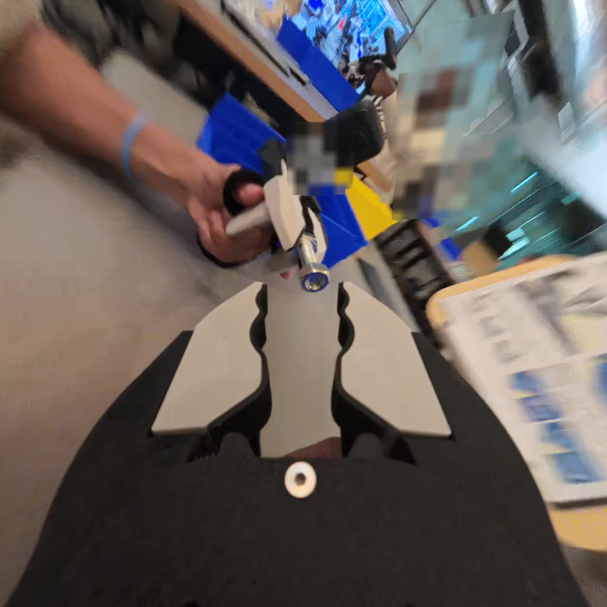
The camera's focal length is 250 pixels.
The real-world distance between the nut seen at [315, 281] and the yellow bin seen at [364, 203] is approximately 64.3 centimeters.
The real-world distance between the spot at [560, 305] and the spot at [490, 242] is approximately 228.4 centimeters.
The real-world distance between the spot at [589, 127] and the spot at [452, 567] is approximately 593.4 centimeters.
